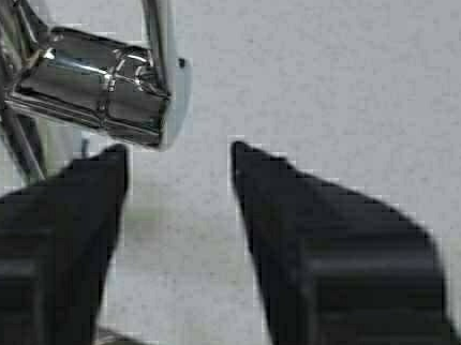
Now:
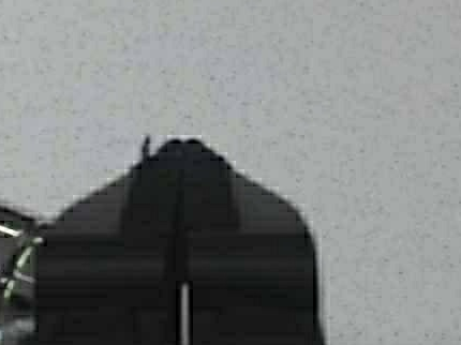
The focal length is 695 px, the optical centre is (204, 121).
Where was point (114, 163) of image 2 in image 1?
hidden
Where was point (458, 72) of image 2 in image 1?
[421, 11]
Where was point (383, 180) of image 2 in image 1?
[364, 99]
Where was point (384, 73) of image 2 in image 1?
[358, 18]
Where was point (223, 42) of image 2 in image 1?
[221, 7]
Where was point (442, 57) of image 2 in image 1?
[406, 1]
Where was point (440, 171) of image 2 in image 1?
[412, 88]
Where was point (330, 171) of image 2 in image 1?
[319, 96]
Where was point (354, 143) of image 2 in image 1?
[337, 73]
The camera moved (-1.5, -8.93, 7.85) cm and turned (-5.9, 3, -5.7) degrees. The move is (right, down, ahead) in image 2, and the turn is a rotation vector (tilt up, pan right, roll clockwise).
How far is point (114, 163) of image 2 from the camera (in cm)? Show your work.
Match in image 1: hidden, so can't triangulate
Estimated depth: about 39.3 cm
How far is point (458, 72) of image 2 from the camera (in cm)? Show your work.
Match in image 1: (421, 11)
Lens distortion: small
With the camera's turn undone = (421, 11) rotated by (5.9, -3, 5.7) degrees = (399, -41)
Parallax in y = -41 - 72 = -113 px
Pixels from centre = -41 - 121 = -162 px
Depth = (focal length * move down - pixels from centre * move ahead) / parallax = (695 * (-8.93) - (-162) * 7.85) / (-113) = (-6206.35 - (-1271.7)) / (-113) = -4934.65 / (-113) = 43.7 cm
